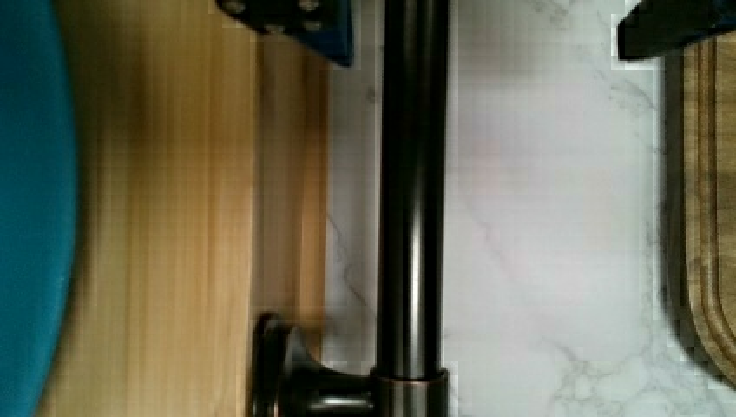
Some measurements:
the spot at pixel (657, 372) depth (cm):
25.0
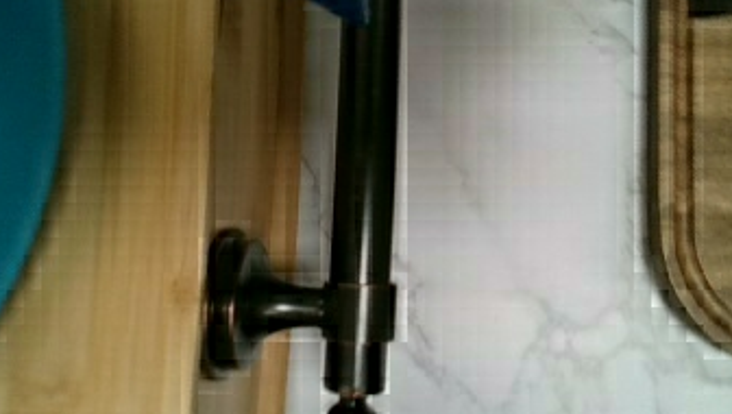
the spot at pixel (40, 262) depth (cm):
19.4
